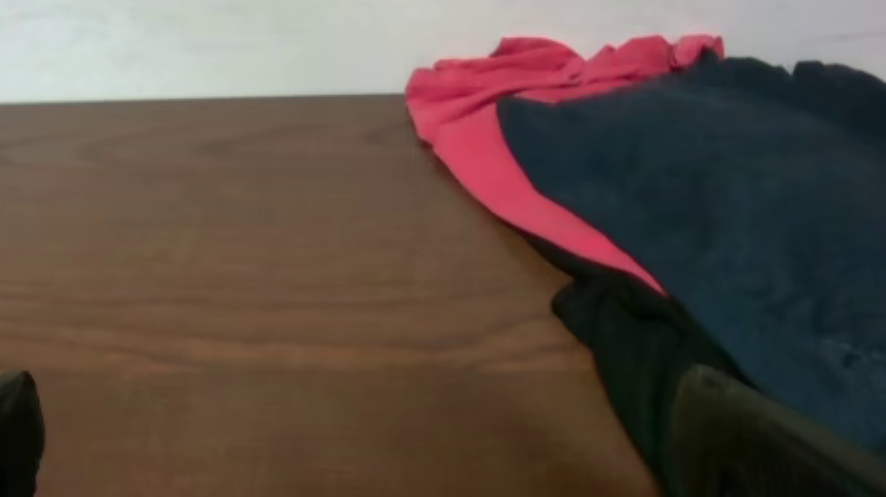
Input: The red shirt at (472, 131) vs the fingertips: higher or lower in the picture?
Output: higher
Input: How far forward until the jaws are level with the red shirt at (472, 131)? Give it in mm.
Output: 401 mm
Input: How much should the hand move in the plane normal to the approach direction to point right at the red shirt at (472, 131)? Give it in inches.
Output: 3.6 in right; 3.8 in down
